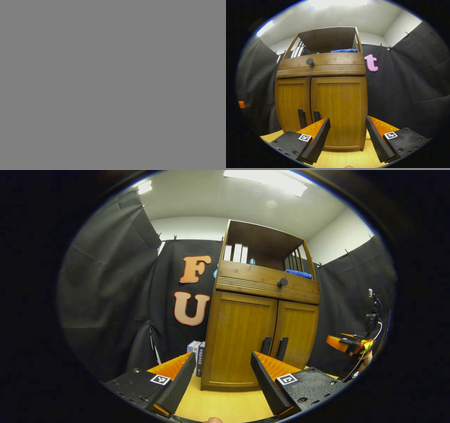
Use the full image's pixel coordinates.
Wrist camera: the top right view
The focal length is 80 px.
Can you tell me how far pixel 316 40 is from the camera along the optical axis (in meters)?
0.662

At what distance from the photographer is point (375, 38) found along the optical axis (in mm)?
1743

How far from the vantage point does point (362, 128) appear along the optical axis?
0.992 ft

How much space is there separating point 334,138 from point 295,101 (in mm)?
305

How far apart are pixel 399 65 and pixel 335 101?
1.066m

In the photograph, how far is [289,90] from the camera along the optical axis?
0.356m

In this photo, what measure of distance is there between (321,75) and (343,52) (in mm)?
190

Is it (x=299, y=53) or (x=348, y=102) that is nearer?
(x=348, y=102)

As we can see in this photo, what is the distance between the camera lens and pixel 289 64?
387mm

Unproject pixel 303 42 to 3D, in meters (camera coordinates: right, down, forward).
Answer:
(-0.412, -0.541, 0.664)

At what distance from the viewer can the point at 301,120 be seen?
0.967ft

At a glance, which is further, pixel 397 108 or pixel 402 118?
pixel 397 108

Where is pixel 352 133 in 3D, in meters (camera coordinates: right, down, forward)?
(0.068, 0.294, 0.302)

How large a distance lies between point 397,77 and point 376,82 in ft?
1.197

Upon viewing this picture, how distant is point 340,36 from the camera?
617 mm

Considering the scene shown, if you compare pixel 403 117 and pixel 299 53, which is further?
pixel 403 117

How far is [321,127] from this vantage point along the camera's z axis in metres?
0.102
